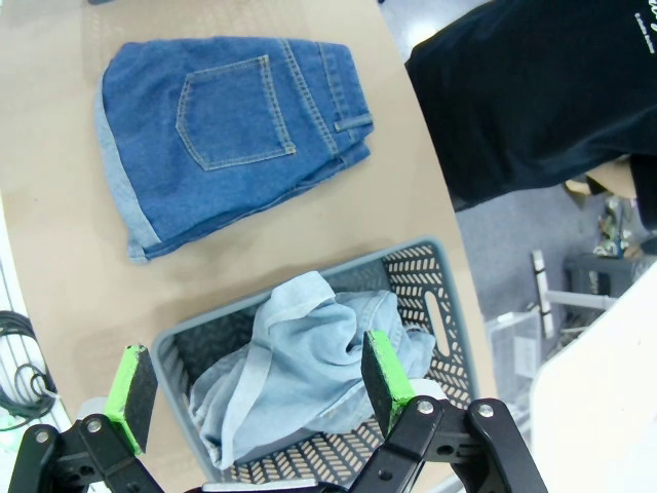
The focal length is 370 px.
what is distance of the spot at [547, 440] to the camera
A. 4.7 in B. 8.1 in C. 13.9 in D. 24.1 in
D
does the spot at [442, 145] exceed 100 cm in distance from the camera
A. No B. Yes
A
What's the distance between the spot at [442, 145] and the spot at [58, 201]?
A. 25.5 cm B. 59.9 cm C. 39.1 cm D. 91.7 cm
B
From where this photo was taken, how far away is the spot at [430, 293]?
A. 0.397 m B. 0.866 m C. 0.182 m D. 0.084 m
A
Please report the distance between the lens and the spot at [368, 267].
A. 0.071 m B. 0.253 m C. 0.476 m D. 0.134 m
C
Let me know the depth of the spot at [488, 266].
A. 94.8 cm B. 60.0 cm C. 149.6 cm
C
